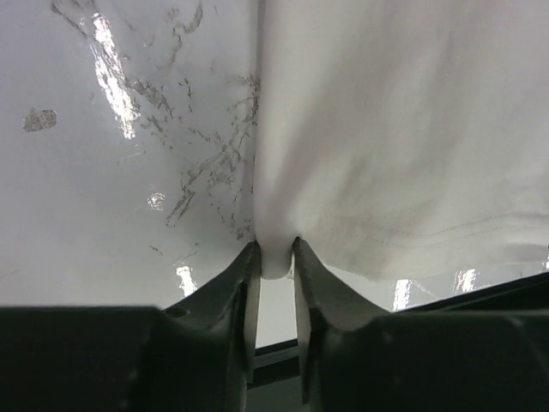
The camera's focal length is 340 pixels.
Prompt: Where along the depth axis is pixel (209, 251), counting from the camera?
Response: 0.148 m or so.

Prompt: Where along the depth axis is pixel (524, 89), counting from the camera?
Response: 0.137 m or so.

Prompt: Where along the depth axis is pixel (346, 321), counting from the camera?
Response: 0.066 m or so.

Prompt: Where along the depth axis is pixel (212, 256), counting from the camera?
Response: 0.149 m or so.

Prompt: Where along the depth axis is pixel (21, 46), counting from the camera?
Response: 0.097 m or so.

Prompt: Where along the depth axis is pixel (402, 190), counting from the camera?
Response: 0.145 m or so.

